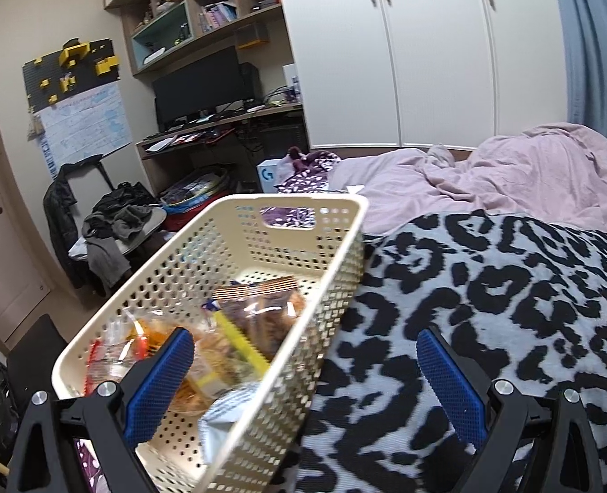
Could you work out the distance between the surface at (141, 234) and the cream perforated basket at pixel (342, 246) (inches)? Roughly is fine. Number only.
51

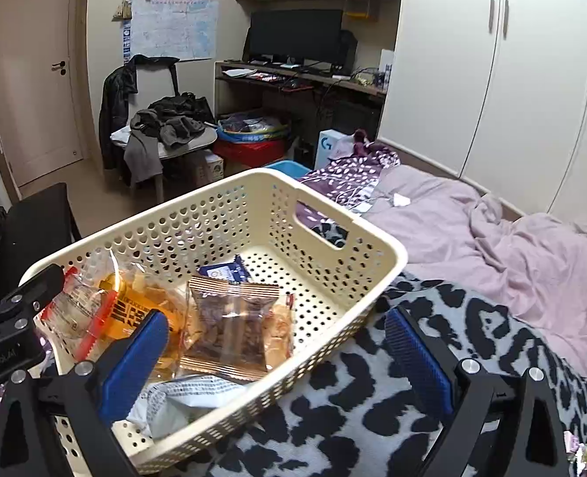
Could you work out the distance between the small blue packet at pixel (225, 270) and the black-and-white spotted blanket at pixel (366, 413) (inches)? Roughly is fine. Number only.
8

